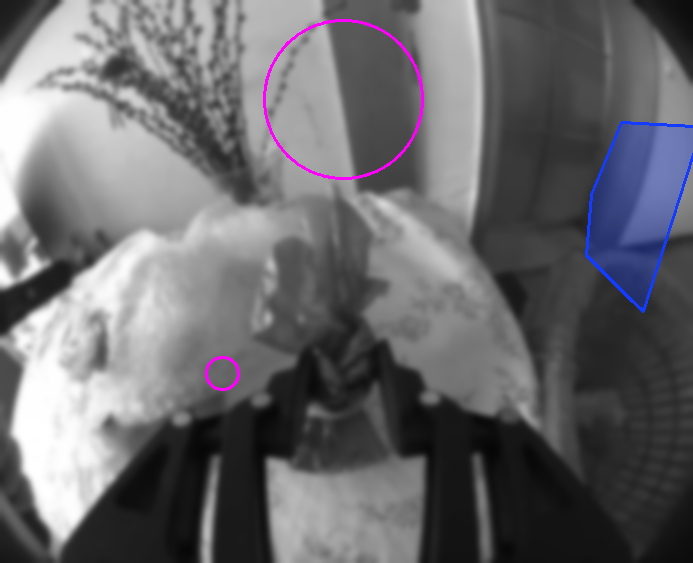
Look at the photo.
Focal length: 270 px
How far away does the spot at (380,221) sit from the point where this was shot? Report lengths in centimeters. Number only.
22.6
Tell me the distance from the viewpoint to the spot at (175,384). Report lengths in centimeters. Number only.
12.0
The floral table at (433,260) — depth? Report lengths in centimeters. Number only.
19.5
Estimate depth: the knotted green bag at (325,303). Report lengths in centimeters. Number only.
11.0
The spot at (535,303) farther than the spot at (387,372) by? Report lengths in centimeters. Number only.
6.2
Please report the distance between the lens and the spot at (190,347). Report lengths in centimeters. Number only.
13.9
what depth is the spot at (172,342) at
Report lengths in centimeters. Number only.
13.6
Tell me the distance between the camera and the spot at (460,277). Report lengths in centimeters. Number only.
18.2
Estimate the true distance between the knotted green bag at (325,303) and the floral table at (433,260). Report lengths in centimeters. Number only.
11.7
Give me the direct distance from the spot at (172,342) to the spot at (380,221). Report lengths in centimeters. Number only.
18.6
